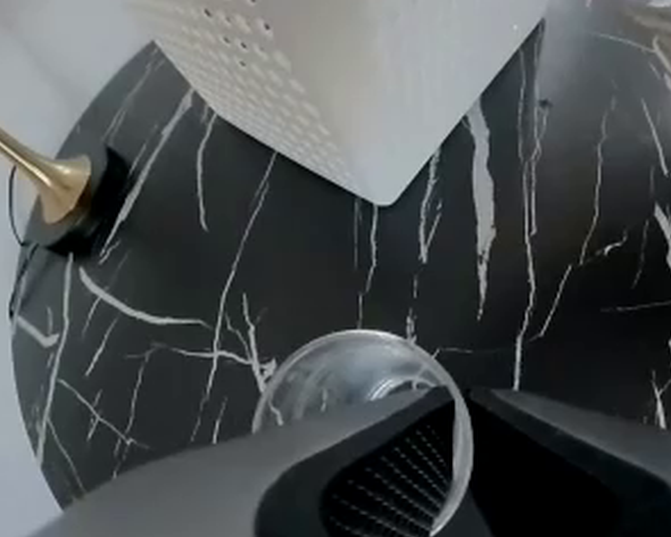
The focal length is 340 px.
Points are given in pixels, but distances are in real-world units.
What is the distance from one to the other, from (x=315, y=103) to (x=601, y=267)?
208 millimetres

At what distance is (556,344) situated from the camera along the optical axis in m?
0.186

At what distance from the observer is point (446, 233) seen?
0.231 m

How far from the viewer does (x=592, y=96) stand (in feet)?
0.708

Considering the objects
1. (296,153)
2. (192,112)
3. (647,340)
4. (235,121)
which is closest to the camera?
(647,340)

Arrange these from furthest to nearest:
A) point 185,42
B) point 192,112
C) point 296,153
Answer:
point 192,112
point 296,153
point 185,42

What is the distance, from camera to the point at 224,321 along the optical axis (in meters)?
0.274

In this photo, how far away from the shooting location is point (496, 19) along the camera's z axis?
0.631ft

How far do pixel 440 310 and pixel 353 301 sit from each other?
60mm

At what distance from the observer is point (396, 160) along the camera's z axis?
21.7 cm

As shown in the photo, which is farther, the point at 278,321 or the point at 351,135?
the point at 278,321

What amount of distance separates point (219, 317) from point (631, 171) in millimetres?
340

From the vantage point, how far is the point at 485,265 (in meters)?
0.215

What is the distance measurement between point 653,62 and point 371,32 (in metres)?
0.313

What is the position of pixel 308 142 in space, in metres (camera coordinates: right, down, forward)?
(-0.020, -0.081, 0.219)

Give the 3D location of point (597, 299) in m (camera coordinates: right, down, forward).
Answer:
(0.166, 0.026, 0.181)

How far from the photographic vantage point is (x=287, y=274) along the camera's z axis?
0.265 metres

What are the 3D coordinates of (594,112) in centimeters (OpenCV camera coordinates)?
(21.1, -13.1, 21.2)

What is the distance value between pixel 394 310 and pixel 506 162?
0.140 m

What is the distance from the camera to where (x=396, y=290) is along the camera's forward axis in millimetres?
233

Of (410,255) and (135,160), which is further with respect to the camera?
(135,160)

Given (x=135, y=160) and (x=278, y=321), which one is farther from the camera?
(x=135, y=160)

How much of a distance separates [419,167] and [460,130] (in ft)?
0.171
